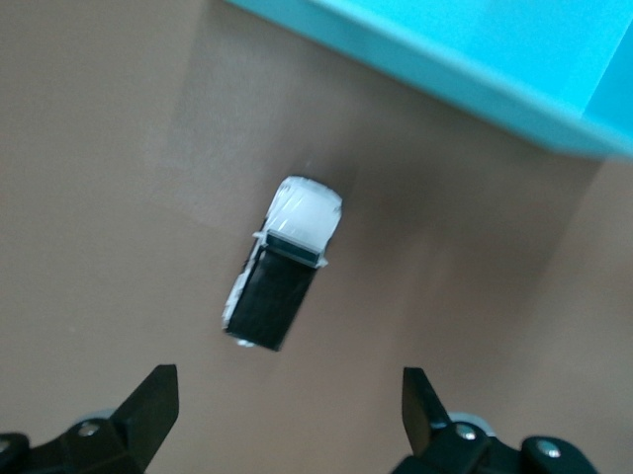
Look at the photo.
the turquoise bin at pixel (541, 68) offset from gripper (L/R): right by 184 mm
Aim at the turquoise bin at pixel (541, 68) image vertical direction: up
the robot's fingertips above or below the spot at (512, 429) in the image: above
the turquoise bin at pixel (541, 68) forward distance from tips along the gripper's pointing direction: 148 mm
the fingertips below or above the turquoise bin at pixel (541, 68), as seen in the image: below
